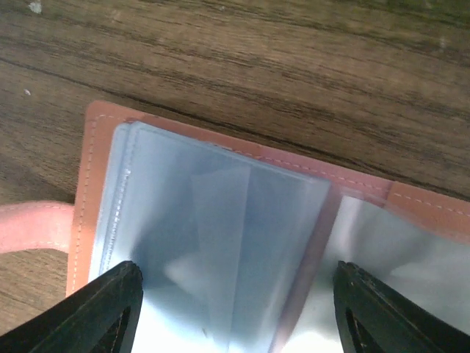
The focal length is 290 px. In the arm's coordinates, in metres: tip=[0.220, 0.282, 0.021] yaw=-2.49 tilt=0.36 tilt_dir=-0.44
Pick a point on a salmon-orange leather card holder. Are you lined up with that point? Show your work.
Salmon-orange leather card holder: at (94, 147)
Where the gripper would land: (238, 280)
Offset right in the image: about -0.052 m
Offset up in the image: about 0.044 m
Image right, in the arm's axes = (cos(yaw), sin(yaw)) = (cos(-2.49), sin(-2.49)) = (-0.795, -0.606)
Image up, in the arm's axes = (-sin(yaw), cos(yaw)) = (0.606, -0.795)
Move = offset right * image right + offset up * image up = -0.052 * (-0.795, -0.606) + 0.044 * (0.606, -0.795) = (0.068, -0.003) m
New position = tip + move = (0.220, 0.282) + (0.068, -0.003) = (0.288, 0.279) m
Distance to move = sqrt(0.068^2 + (-0.003)^2) = 0.068 m
Lined up (within 0.02 m)? 0.068 >= 0.02, so no
